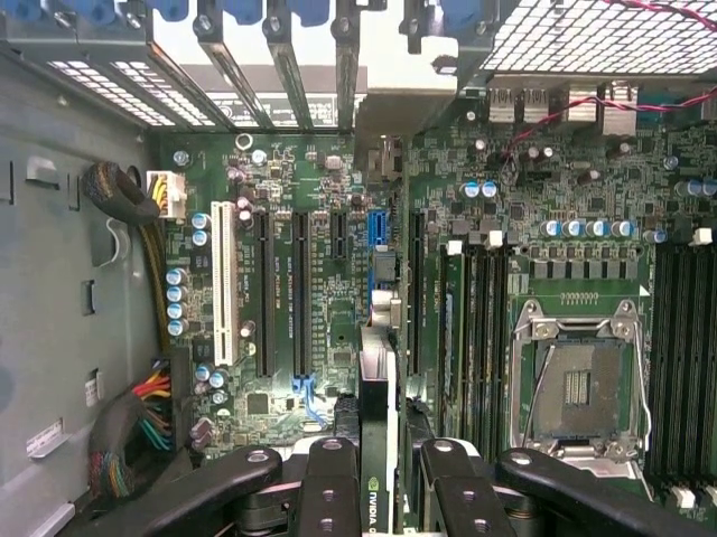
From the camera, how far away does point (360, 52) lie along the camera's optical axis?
0.451 feet

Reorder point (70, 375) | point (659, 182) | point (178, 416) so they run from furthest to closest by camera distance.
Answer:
1. point (659, 182)
2. point (178, 416)
3. point (70, 375)

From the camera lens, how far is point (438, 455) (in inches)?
3.85

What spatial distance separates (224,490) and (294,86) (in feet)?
0.47

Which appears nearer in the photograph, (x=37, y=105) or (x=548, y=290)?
(x=37, y=105)

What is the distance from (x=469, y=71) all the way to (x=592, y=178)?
0.402 ft

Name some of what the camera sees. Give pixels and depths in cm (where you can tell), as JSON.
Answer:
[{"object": "processor socket", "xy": [576, 385], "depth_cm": 25.2}, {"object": "motherboard", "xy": [326, 337], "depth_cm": 24.6}, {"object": "gpu", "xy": [376, 380]}]

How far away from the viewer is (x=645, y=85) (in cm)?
21.6

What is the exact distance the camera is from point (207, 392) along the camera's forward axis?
0.24 metres

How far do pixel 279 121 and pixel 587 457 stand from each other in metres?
0.25

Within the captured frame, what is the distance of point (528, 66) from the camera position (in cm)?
19.7

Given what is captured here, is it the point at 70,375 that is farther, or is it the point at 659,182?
the point at 659,182

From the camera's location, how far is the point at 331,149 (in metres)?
0.24

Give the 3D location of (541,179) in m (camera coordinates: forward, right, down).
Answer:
(0.232, 0.097, -0.050)

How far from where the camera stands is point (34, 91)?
5.86 inches

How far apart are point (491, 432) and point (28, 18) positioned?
0.881 ft

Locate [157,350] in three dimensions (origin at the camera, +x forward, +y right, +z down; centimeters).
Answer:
(24.3, -11.1, 4.3)

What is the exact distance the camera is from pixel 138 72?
0.15 meters
